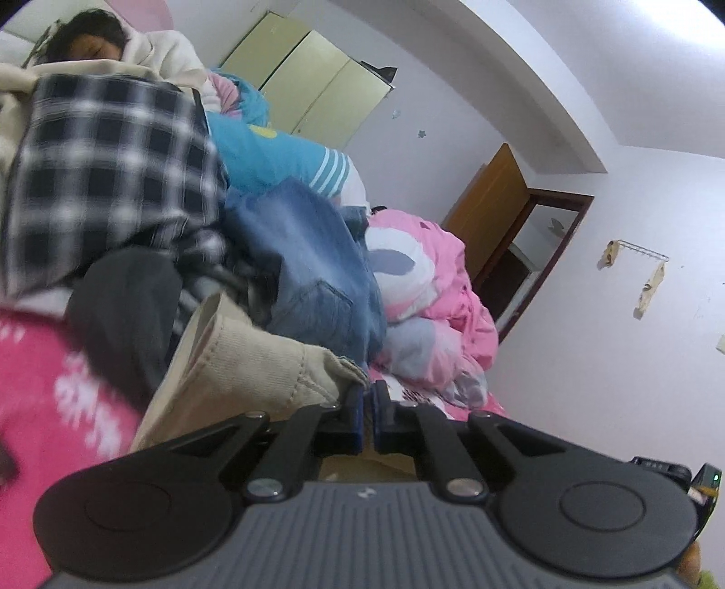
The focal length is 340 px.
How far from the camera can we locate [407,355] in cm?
72.7

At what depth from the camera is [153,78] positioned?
0.870 feet

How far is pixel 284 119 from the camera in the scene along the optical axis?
1908 mm

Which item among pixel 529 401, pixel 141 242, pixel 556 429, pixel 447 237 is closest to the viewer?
pixel 141 242

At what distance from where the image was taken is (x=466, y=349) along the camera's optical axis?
123.3cm

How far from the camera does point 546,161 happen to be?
271.7 centimetres

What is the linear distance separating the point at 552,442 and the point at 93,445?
0.852ft

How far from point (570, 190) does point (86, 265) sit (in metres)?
3.15

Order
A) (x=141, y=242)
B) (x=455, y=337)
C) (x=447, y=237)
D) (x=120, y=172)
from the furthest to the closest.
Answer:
1. (x=447, y=237)
2. (x=455, y=337)
3. (x=141, y=242)
4. (x=120, y=172)

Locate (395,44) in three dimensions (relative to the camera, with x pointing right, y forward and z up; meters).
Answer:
(0.253, 2.138, 2.175)

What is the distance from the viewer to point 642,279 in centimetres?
152.3

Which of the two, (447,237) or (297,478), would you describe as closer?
(297,478)

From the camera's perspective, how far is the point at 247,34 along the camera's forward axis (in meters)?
1.62

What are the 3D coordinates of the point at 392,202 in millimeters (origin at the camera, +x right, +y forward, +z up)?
(232, 2693, 882)

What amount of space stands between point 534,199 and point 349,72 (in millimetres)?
2069

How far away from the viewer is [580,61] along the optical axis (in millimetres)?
1553

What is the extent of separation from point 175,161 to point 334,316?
264 mm

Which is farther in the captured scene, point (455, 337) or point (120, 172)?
point (455, 337)

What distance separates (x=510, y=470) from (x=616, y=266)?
2353mm

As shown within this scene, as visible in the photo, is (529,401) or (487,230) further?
(487,230)

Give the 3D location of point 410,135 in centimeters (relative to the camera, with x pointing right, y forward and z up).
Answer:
(38.2, 251.6, 143.7)

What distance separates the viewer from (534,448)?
7.6cm

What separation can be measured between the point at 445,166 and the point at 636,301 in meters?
1.88
